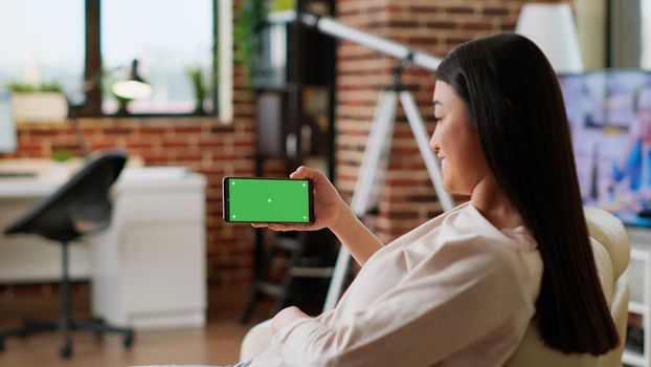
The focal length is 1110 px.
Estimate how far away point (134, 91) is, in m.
5.145
